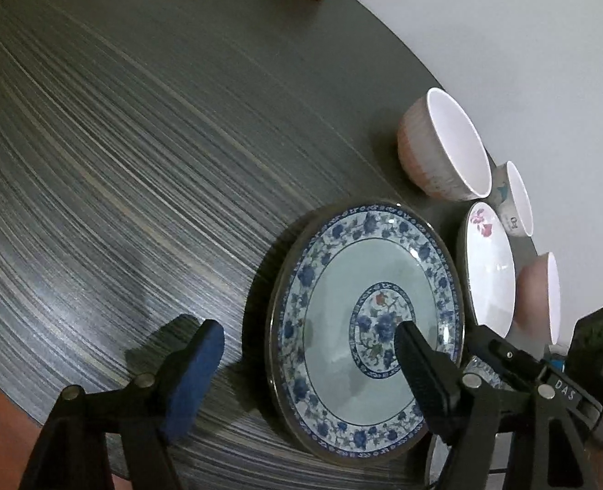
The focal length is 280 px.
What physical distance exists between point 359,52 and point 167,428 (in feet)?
1.28

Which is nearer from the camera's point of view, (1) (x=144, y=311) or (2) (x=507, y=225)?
(1) (x=144, y=311)

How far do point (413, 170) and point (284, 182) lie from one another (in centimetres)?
13.3

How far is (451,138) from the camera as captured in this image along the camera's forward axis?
0.28 m

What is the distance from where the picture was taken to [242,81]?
0.20 meters

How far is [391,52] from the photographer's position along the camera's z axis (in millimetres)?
339

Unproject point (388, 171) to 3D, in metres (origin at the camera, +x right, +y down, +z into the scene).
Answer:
(0.084, -0.071, 0.260)

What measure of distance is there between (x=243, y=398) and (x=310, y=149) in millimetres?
185

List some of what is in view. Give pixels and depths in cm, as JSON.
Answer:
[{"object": "grey table", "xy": [130, 159], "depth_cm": 14.4}, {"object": "blue floral plate", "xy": [368, 328], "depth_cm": 20.4}]

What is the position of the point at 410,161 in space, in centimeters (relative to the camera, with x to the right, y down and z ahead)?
(10.4, -8.0, 24.8)

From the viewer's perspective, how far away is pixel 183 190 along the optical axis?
16.0 centimetres

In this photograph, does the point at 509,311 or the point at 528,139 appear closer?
the point at 509,311

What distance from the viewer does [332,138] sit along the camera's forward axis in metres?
0.23

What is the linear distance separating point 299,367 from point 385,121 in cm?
25.7

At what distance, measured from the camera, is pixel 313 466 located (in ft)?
0.53

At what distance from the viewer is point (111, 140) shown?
0.14 m

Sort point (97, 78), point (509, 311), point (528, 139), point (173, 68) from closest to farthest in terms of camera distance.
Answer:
point (97, 78)
point (173, 68)
point (509, 311)
point (528, 139)

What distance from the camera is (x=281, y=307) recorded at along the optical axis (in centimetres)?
16.4
